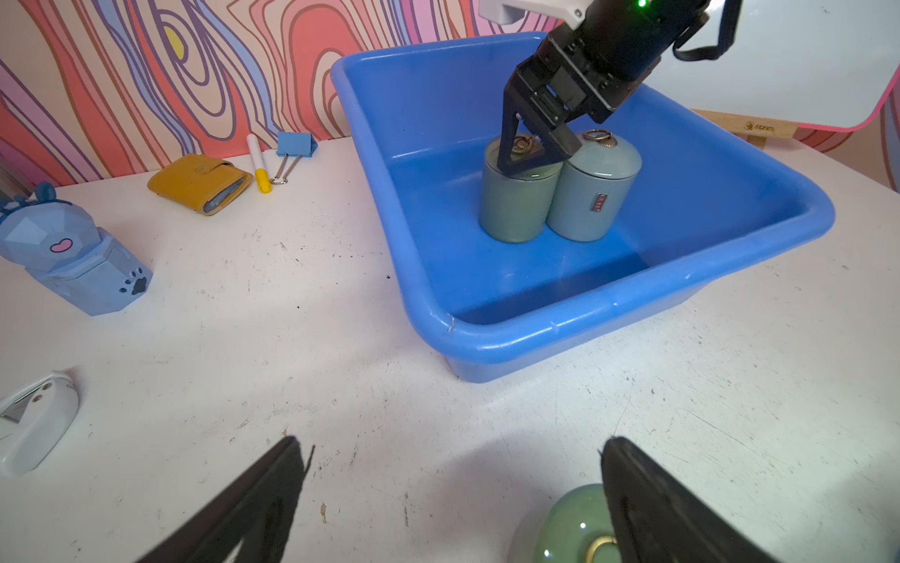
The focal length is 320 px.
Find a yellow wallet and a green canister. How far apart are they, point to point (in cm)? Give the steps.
Yellow wallet: at (201, 180), depth ~ 39.7 cm
Green canister: at (598, 174), depth ~ 30.2 cm
Offset in the image plane ~ 45.7 cm
Depth offset = 39.7 - 30.2 = 9.5 cm
Distance = sqrt(offset in the image plane**2 + depth offset**2) = sqrt(45.7**2 + 9.5**2) = 46.7 cm
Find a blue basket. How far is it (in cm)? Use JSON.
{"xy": [501, 303], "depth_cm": 31.6}
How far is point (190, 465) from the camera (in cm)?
22.9
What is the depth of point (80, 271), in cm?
27.1
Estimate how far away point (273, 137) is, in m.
0.503
